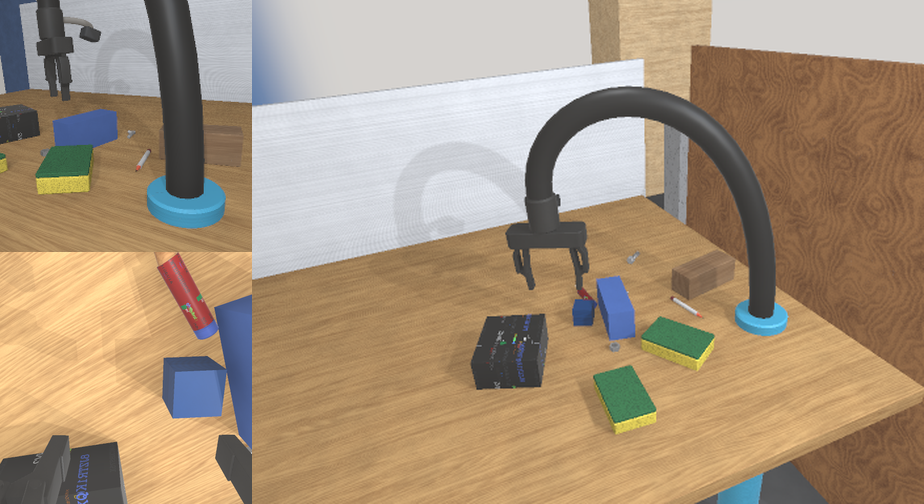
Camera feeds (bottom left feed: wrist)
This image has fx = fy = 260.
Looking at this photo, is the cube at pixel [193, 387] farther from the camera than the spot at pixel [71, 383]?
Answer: no
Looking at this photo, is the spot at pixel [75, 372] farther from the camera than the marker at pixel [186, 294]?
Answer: yes
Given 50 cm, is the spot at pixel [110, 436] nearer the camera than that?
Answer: yes
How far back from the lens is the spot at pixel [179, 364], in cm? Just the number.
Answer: 19.3
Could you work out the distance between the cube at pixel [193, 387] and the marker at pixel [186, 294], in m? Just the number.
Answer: 0.064
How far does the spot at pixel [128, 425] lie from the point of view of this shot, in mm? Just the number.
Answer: 229
